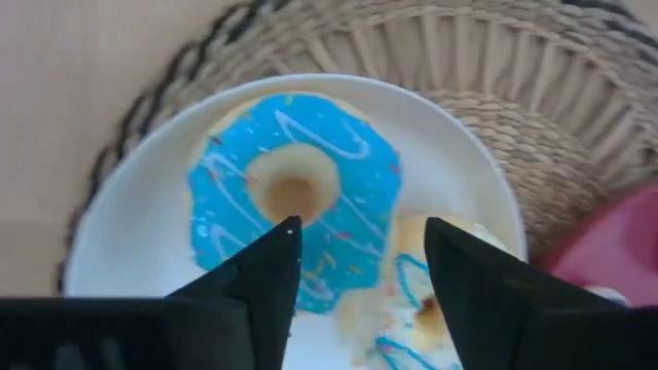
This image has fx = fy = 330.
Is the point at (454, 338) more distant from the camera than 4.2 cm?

Yes

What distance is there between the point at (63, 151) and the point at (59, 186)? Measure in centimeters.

1.5 cm

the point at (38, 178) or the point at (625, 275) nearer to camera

The point at (38, 178)

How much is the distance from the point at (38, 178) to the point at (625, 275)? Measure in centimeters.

30.8 cm

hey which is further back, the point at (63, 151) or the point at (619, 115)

The point at (619, 115)

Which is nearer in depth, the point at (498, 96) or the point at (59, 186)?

The point at (59, 186)

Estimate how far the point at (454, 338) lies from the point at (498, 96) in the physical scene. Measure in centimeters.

12.8 cm

